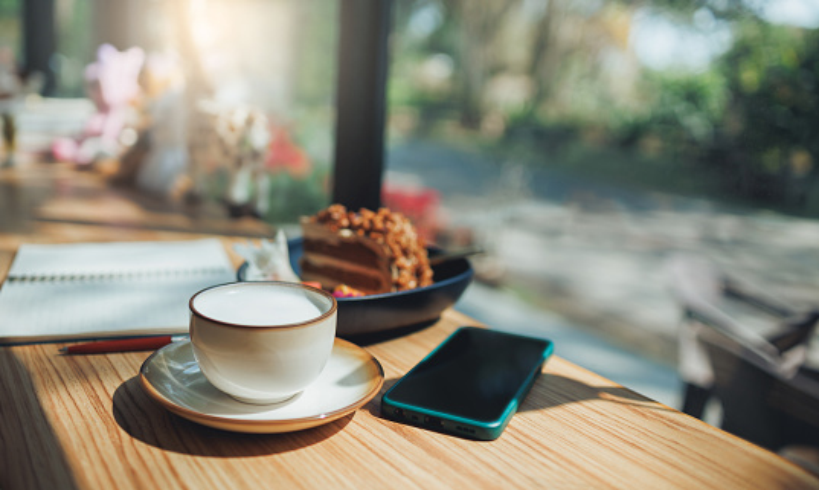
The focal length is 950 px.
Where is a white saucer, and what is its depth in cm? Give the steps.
Position in the image: (261, 419)
Edge pixels: (142, 385), (377, 391)
Size in the image = √((377 - 142)² + (391 - 385)²) = 235 px
True size ≈ 14.6 cm
Depth = focal length × true size / size in the image = 950 × 14.6 / 235 = 59.0 cm
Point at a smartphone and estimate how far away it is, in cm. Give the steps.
Position in the image: (468, 383)
Edge pixels: (385, 415), (552, 348)
Size in the image = √((552 - 385)² + (415 - 348)²) = 180 px
True size ≈ 12.1 cm
Depth = focal length × true size / size in the image = 950 × 12.1 / 180 = 63.9 cm
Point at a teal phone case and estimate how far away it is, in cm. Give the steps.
Position in the image: (455, 419)
Edge pixels: (386, 417), (552, 350)
Size in the image = √((552 - 386)² + (417 - 350)²) = 179 px
True size ≈ 11.2 cm
Depth = focal length × true size / size in the image = 950 × 11.2 / 179 = 59.4 cm
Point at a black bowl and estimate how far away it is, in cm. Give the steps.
Position in the image: (394, 303)
Edge pixels: (238, 278), (461, 293)
Size in the image = √((461 - 238)² + (293 - 278)²) = 224 px
True size ≈ 16.9 cm
Depth = focal length × true size / size in the image = 950 × 16.9 / 224 = 71.7 cm
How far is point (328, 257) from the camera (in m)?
0.791
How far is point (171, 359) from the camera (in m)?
0.625
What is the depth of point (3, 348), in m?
0.679
